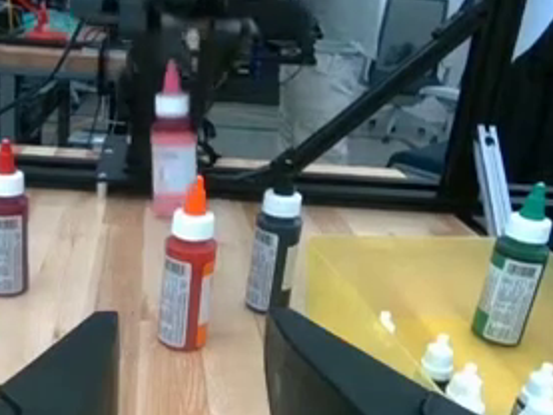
the spot at (236, 368) distance from viewpoint - 43.4 centimeters
range to the spot at (232, 274) - 57.4 centimeters
the spot at (516, 274) camera depth - 50.7 centimeters
deeper object, the spot at (40, 408) vs the spot at (198, 336) - the spot at (198, 336)
depth of the spot at (172, 72) - 49.1 centimeters
the spot at (232, 260) distance from lens - 60.3 centimeters
